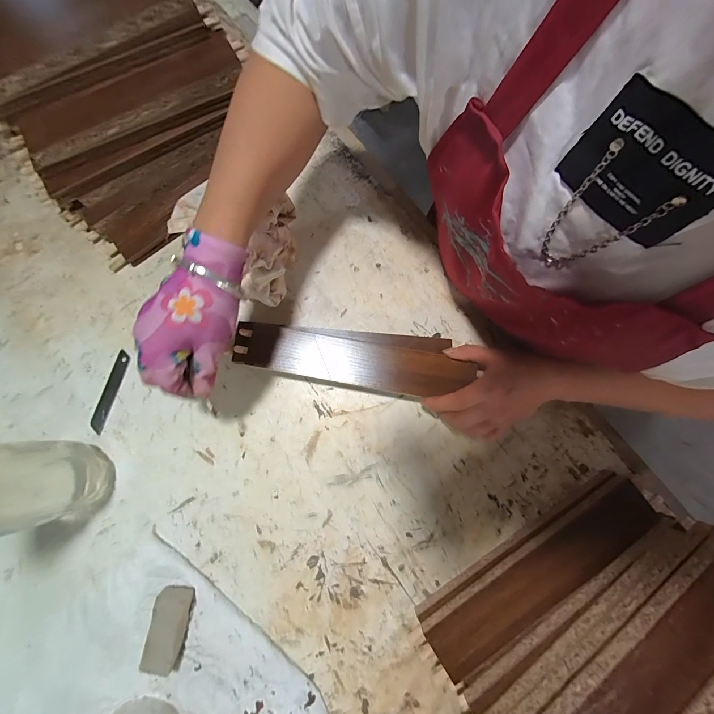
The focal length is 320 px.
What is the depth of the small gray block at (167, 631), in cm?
31.5
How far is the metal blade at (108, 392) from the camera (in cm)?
38.3
